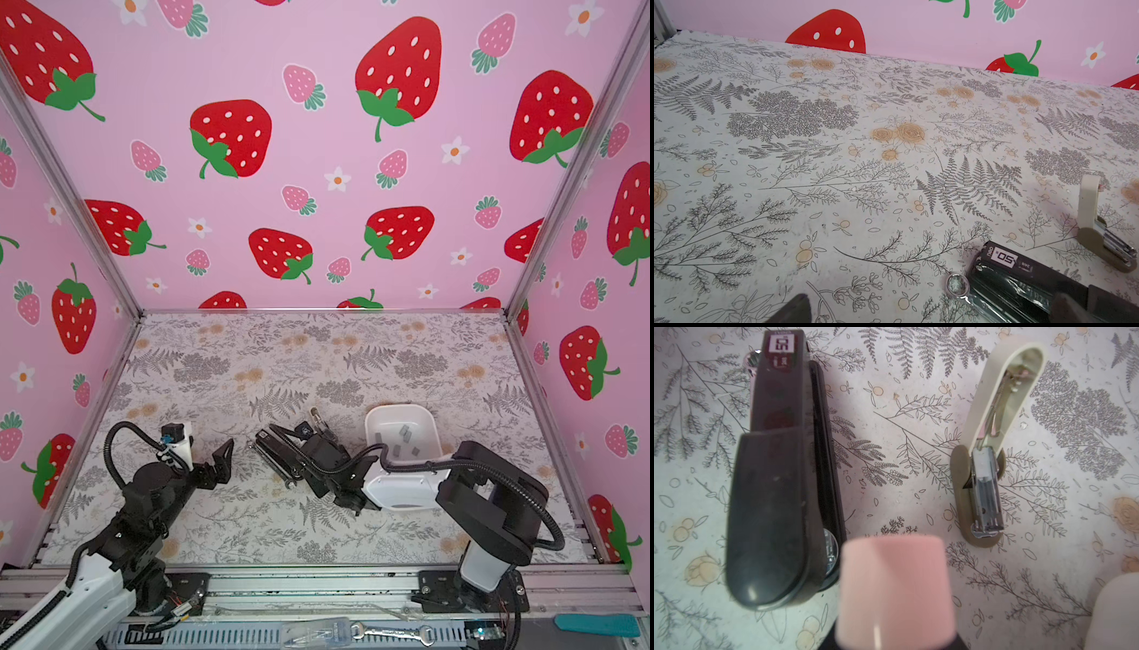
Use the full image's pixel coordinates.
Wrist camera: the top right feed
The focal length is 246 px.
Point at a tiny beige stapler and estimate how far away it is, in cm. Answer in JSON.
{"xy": [1101, 233], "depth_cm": 26.9}
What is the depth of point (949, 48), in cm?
56.1
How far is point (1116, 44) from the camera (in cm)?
63.1
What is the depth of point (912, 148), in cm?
33.6
